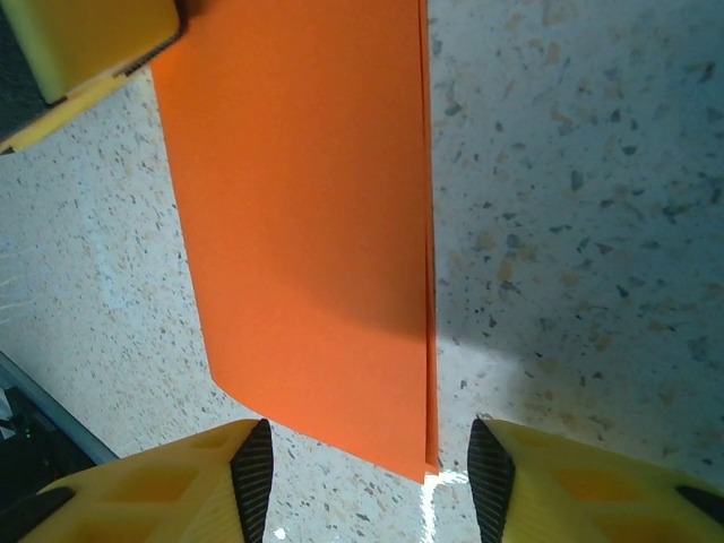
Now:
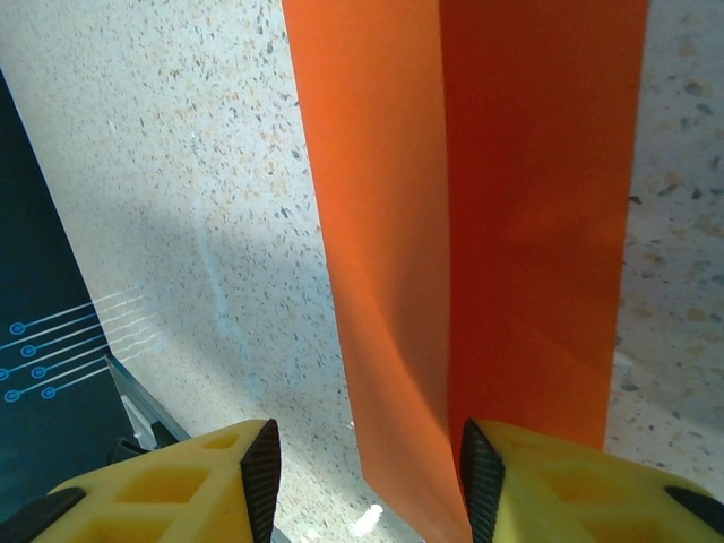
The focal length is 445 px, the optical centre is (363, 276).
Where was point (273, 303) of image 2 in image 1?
[108, 162]
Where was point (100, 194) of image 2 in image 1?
out of view
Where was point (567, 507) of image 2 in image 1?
on the gripper
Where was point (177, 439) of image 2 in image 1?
[35, 403]
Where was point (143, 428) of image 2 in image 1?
[0, 402]
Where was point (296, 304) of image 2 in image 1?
[130, 152]
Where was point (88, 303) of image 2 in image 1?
out of view
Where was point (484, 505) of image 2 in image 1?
on the gripper
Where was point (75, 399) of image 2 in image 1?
out of view
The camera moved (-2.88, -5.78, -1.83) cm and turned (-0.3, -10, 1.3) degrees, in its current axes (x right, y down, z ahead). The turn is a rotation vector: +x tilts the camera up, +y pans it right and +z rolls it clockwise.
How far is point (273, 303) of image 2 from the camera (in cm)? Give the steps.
Match in image 1: (108, 162)
Lens distortion: small
With the camera's turn undone = (108, 162) rotated by (0.3, 10, -1.3) degrees = (200, 173)
Disparity in y = 173 - 303 = -130 px
Pixels from centre = 173 - 276 = -103 px
Depth = (focal length × move down - pixels from centre × move ahead) / disparity = (445 × (-5.78) - (-103) × (-1.83)) / (-130) = (-2572.1 - 188.49) / (-130) = -2760.59 / (-130) = 21.2 cm
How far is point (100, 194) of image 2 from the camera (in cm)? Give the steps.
Match in image 1: out of view, so can't triangulate
Estimated depth ≈ 37.4 cm
